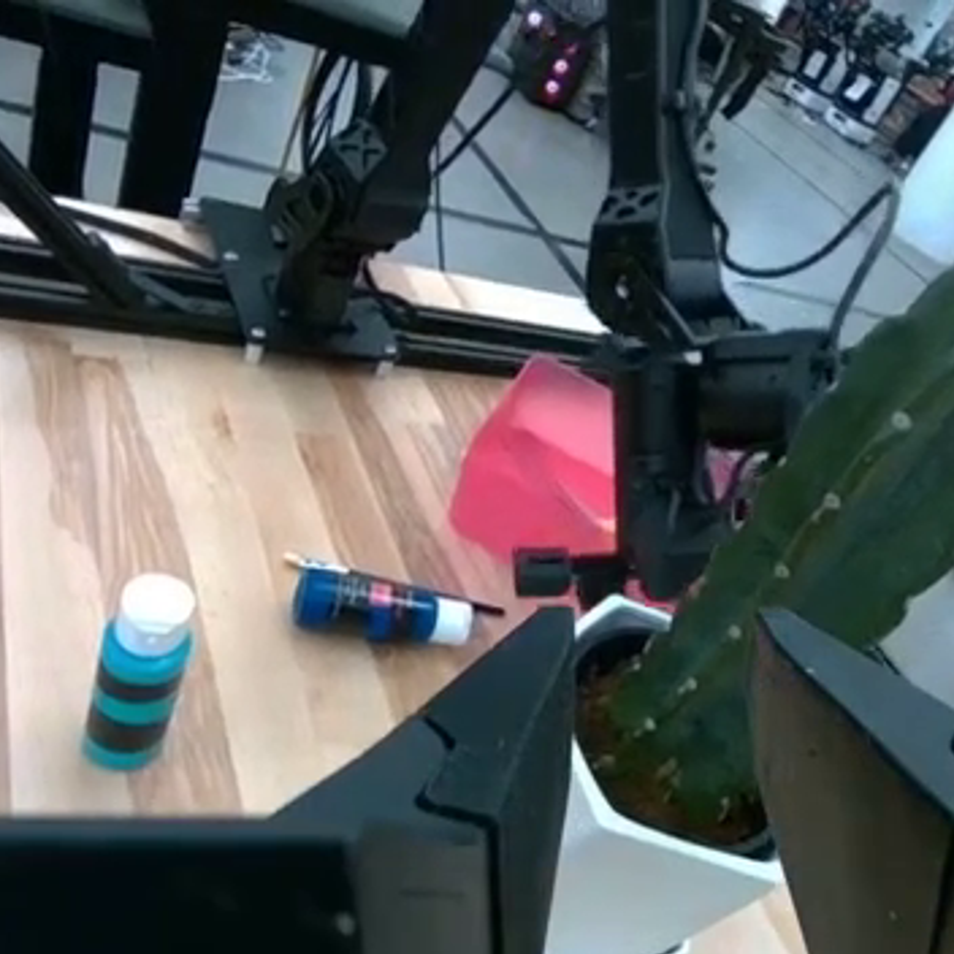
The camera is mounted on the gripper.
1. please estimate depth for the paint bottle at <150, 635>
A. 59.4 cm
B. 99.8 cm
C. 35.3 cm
C.
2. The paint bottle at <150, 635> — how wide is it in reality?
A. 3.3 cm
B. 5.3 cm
A.
